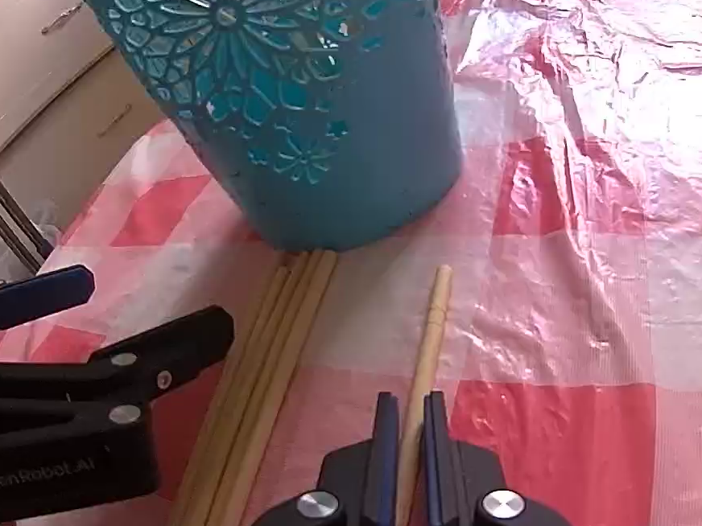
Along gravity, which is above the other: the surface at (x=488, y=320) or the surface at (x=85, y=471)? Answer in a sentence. Of the surface at (x=488, y=320) and the surface at (x=85, y=471), the surface at (x=85, y=471) is higher.
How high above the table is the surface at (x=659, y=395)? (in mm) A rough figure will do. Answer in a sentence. Measured up from the table, the surface at (x=659, y=395) is at 0 millimetres.
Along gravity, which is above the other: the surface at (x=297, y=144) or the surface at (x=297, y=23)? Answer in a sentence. The one that's higher is the surface at (x=297, y=23).
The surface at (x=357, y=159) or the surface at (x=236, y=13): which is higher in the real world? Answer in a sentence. The one that's higher is the surface at (x=236, y=13).
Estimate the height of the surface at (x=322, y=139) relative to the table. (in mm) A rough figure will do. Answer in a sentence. Measured up from the table, the surface at (x=322, y=139) is at 48 millimetres.
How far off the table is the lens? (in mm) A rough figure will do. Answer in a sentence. The camera is 119 millimetres above the table.
